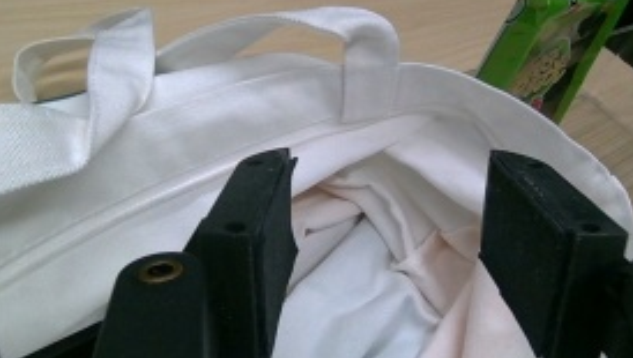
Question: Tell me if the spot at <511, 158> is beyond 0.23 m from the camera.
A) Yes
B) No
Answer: B

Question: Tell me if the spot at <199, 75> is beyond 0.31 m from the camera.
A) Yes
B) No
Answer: B

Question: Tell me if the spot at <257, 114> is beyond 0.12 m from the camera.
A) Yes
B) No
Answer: A

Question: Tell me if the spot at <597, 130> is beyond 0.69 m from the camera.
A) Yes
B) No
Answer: B

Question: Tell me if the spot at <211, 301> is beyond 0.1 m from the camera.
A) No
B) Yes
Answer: A

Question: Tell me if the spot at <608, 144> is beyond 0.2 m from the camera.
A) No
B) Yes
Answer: B

